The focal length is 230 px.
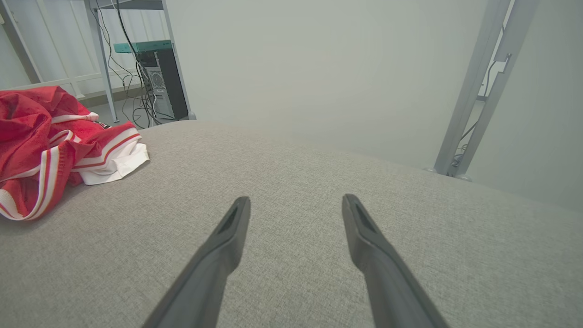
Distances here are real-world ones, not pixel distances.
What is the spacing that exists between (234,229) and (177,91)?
64.37 inches

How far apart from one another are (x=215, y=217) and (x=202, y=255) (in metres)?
0.144

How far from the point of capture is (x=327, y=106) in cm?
65.0

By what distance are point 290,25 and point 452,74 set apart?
0.399 m

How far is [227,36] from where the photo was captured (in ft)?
2.392

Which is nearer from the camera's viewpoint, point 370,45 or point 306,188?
point 306,188

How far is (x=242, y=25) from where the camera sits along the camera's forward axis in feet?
2.258

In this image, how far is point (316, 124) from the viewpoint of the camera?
27.21 inches

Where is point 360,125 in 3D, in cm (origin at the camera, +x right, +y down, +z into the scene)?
(18.4, -10.2, 61.9)

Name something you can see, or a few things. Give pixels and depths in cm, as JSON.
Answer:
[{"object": "garment", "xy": [47, 136], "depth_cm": 27.1}]

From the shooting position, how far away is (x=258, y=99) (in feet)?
2.531

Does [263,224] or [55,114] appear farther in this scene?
[55,114]

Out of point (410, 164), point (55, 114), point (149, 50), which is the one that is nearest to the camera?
point (55, 114)

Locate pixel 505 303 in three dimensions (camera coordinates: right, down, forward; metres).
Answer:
(0.132, 0.086, 0.127)

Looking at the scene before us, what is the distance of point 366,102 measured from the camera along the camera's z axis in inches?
23.11

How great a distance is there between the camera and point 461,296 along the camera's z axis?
13.2cm

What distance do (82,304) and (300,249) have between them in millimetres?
154

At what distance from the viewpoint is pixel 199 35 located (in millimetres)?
790
